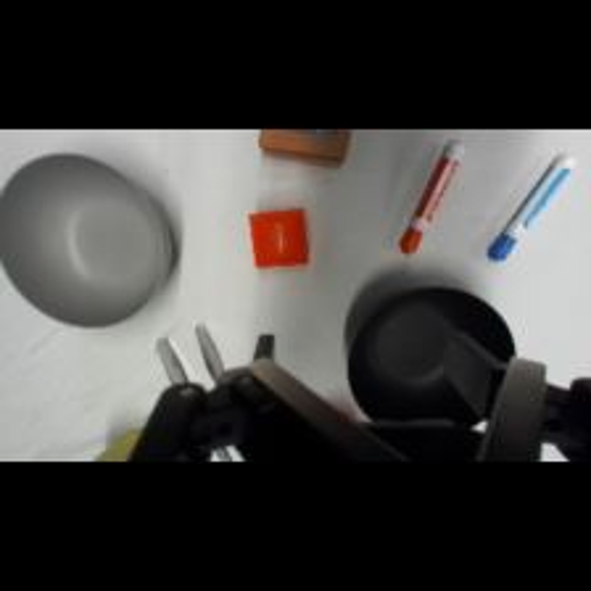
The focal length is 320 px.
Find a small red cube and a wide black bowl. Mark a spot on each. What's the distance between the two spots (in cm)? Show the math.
Small red cube: at (280, 238), depth ~ 32.5 cm
Wide black bowl: at (423, 344), depth ~ 39.4 cm
Difference in the image plane ~ 20.9 cm
Depth difference = 39.4 - 32.5 = 6.9 cm
Total distance = sqrt(difference in the image plane**2 + depth difference**2) = sqrt(20.9**2 + 6.9**2) = 22.0 cm
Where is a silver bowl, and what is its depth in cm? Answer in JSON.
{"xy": [83, 238], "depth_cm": 37.9}
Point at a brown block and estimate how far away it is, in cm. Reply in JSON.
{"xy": [304, 143], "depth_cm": 31.7}
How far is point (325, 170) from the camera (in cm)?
35.6
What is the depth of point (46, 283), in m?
0.361
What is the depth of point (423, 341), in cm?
39.4
